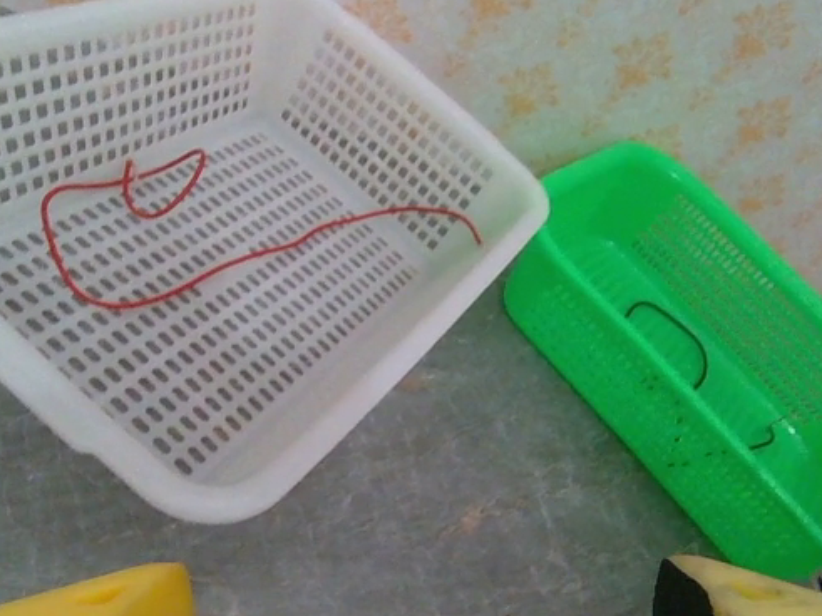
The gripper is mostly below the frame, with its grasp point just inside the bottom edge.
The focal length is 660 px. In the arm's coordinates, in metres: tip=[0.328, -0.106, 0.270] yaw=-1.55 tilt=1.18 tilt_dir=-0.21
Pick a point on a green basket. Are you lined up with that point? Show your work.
Green basket: at (605, 349)
Spot straight below the gripper: below the image
Gap right in the image ≈ 0.245 m
Gap up in the image ≈ 0.258 m
Image right, in the arm's axes = (cos(yaw), sin(yaw)) = (cos(-1.55), sin(-1.55)) = (0.021, -1.000)
Image up, in the arm's axes = (-sin(yaw), cos(yaw)) = (1.000, 0.021)
Move = gap right * image right + gap up * image up = 0.245 * (0.021, -1.000) + 0.258 * (1.000, 0.021) = (0.263, -0.240) m
Goal = tip + move = (0.328, -0.106) + (0.263, -0.240) = (0.591, -0.346) m
Distance to move = sqrt(0.263^2 + (-0.240)^2) = 0.356 m
Lined up (within 0.02 m)? 0.356 >= 0.02, so no
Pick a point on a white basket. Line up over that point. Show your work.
White basket: at (387, 131)
Spot straight below the gripper: below the image
Gap right in the image ≈ 0.070 m
Gap up in the image ≈ 0.402 m
Image right, in the arm's axes = (cos(yaw), sin(yaw)) = (cos(-1.55), sin(-1.55)) = (0.021, -1.000)
Image up, in the arm's axes = (-sin(yaw), cos(yaw)) = (1.000, 0.021)
Move = gap right * image right + gap up * image up = 0.070 * (0.021, -1.000) + 0.402 * (1.000, 0.021) = (0.403, -0.062) m
Goal = tip + move = (0.328, -0.106) + (0.403, -0.062) = (0.731, -0.168) m
Distance to move = sqrt(0.403^2 + (-0.062)^2) = 0.408 m
Already lined up (within 0.02 m)? 0.408 >= 0.02, so no
